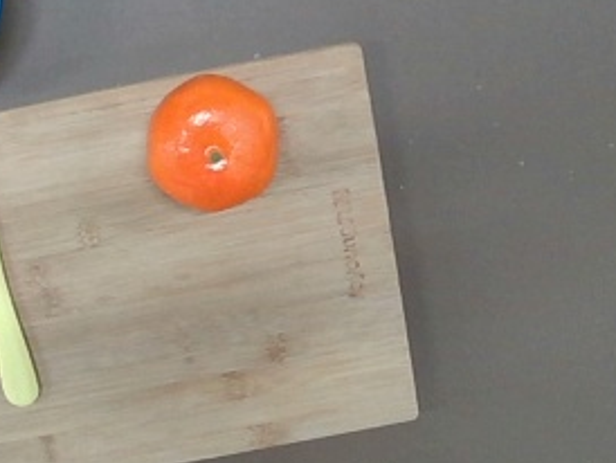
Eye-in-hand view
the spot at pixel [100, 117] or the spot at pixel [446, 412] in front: the spot at pixel [100, 117]
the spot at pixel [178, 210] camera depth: 51.7cm
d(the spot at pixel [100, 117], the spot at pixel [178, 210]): 7.2cm
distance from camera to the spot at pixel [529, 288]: 57.8cm
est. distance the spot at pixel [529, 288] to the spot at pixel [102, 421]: 27.9cm
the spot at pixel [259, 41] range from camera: 51.6cm
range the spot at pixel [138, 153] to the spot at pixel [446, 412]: 25.8cm
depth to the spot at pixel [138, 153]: 50.5cm
